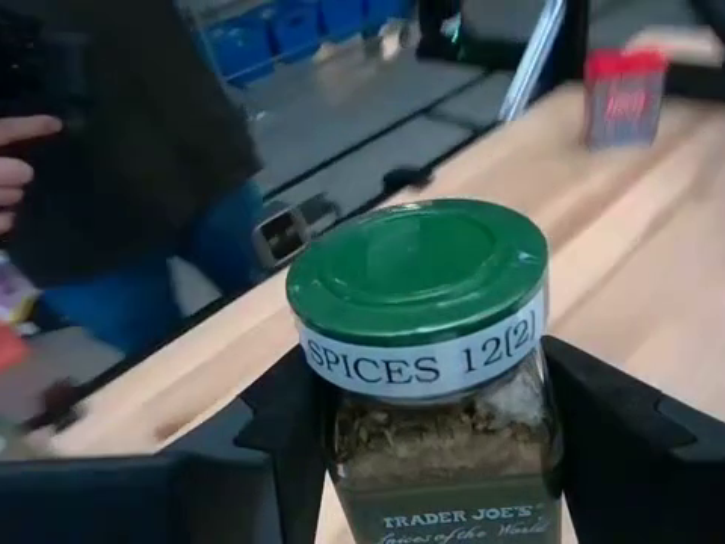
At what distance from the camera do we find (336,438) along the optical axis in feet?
0.286

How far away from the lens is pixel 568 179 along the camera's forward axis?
1.517 feet

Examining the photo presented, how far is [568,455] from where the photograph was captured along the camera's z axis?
87mm

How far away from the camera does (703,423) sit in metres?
0.065

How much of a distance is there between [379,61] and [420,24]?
116.16 inches

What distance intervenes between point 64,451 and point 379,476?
1.193ft

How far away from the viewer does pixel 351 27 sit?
3.598m

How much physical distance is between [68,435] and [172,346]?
0.316ft

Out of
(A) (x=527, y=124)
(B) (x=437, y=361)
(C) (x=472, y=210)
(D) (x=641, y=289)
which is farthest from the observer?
(A) (x=527, y=124)

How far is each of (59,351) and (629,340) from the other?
182.7cm

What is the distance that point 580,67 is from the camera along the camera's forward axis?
0.603 metres

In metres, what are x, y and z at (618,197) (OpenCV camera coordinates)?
(0.228, -0.066, 0.423)

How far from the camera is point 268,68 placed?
3469 mm

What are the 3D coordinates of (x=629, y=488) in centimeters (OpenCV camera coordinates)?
(3.9, 3.2, 6.9)

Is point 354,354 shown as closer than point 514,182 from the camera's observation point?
Yes

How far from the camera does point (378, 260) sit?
0.087 m

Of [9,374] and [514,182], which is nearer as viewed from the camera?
[514,182]
